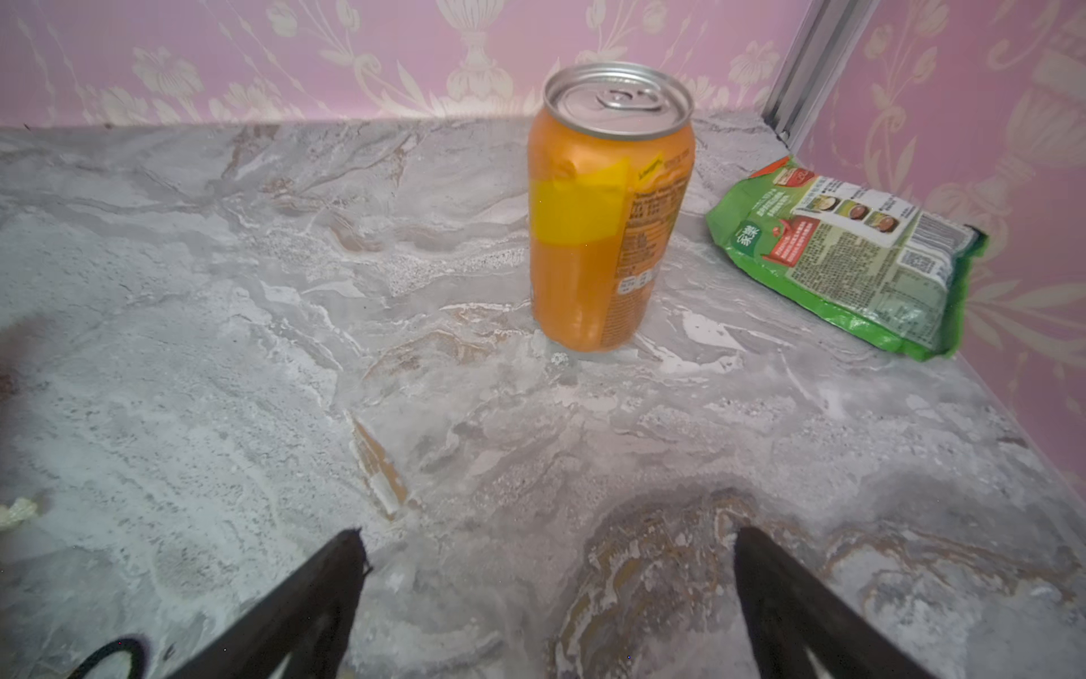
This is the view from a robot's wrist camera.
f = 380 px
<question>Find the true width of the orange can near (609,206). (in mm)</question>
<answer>59</answer>
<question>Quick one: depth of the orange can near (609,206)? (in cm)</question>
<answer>13.4</answer>
